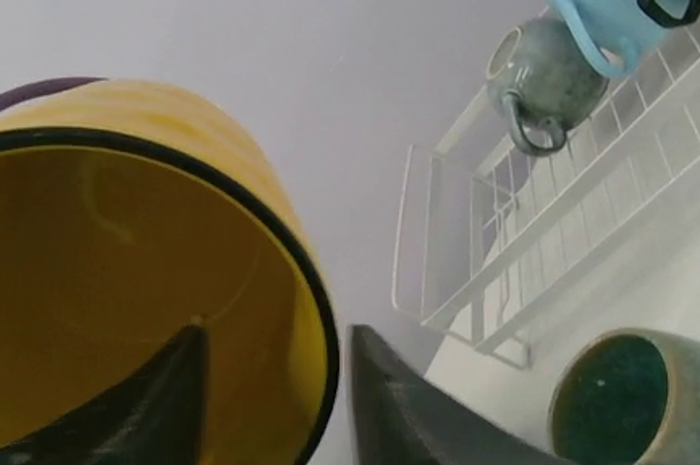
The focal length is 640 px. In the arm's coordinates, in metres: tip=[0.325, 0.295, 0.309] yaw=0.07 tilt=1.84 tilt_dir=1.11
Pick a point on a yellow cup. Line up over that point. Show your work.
Yellow cup: at (23, 265)
Going straight down, the gripper lands at: (296, 345)
Error right in the image: about -0.024 m
Error up in the image: about 0.023 m
Image right, in the arm's axes = (cos(yaw), sin(yaw)) = (cos(0.07), sin(0.07)) = (0.998, 0.070)
Image up, in the arm's axes = (-sin(yaw), cos(yaw)) = (-0.070, 0.998)
Move = error right * image right + error up * image up = -0.024 * (0.998, 0.070) + 0.023 * (-0.070, 0.998) = (-0.026, 0.021) m
Target = tip + move = (0.325, 0.295) + (-0.026, 0.021) = (0.299, 0.316) m
Length of the move = sqrt((-0.026)^2 + 0.021^2) = 0.033 m
Lined up already (within 0.02 m)? 0.033 >= 0.02, so no
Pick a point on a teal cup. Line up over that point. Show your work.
Teal cup: at (647, 397)
Going straight down, the gripper lands at: (296, 345)
Error right in the image: about -0.008 m (as if seen from straight overhead; perspective puts the point's pixel right of the landing spot)
Error up in the image: about 0.209 m (as if seen from straight overhead; perspective puts the point's pixel below the landing spot)
Image right, in the arm's axes = (cos(yaw), sin(yaw)) = (cos(0.07), sin(0.07)) = (0.998, 0.070)
Image up, in the arm's axes = (-sin(yaw), cos(yaw)) = (-0.070, 0.998)
Move = error right * image right + error up * image up = -0.008 * (0.998, 0.070) + 0.209 * (-0.070, 0.998) = (-0.023, 0.208) m
Target = tip + move = (0.325, 0.295) + (-0.023, 0.208) = (0.302, 0.503) m
Length of the move = sqrt((-0.023)^2 + 0.208^2) = 0.209 m
Lined up already (within 0.02 m)? 0.209 >= 0.02, so no
